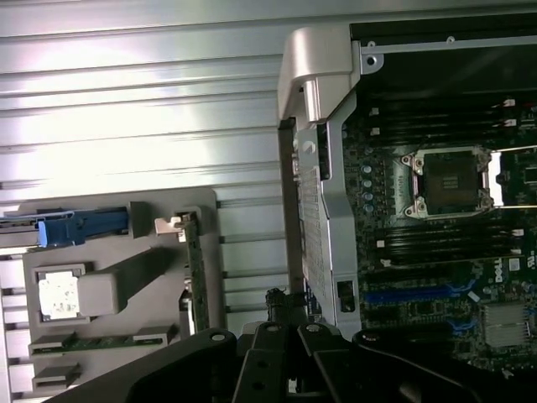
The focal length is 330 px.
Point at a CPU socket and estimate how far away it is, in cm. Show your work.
Location: (450, 176)
Opposite edges: (412, 185), (488, 180)
Span in the image = sqrt((488 - 412)^2 + (185 - 180)^2) = 76 px
Actual span ≈ 8.2 cm
Depth = focal length * actual span / span in the image = 330 * 8.2 / 76 = 35.6 cm
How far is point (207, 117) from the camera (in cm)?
36.8
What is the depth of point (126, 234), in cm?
32.9
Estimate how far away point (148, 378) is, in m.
0.079
